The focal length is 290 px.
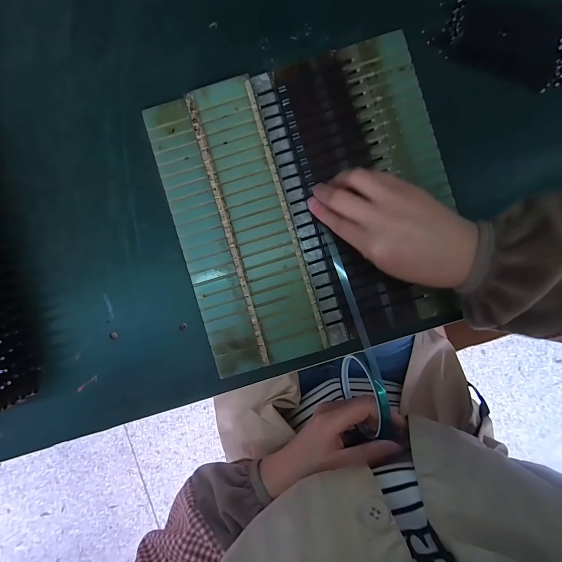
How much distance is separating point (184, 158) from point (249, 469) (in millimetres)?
317

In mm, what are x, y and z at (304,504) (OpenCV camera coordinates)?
(17, 158, 206)

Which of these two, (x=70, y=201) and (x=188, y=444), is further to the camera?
(x=188, y=444)

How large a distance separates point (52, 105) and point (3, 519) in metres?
1.46

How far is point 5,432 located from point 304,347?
30.4 cm

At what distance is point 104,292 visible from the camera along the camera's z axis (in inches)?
11.32

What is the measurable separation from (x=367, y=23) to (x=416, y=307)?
273 millimetres

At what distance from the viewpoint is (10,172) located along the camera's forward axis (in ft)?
0.94

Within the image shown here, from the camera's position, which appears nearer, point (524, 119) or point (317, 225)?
point (317, 225)

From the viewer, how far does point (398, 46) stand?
0.898ft

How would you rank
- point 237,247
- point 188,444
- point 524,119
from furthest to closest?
point 188,444 > point 524,119 > point 237,247

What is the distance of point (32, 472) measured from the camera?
1035 millimetres

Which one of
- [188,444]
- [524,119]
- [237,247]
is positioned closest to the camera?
[237,247]

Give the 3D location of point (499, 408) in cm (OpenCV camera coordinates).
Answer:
(76.9, 44.9, 102.5)

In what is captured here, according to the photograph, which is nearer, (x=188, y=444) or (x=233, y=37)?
(x=233, y=37)

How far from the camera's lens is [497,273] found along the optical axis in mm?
204

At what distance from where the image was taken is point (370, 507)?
19.6 cm

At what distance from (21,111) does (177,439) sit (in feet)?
3.45

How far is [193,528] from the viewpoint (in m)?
0.26

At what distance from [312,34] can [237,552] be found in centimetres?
43.2

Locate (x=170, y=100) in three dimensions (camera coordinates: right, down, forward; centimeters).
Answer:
(-10.6, -17.4, 28.1)

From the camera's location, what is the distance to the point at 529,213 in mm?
203

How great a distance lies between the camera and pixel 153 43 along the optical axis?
0.944ft
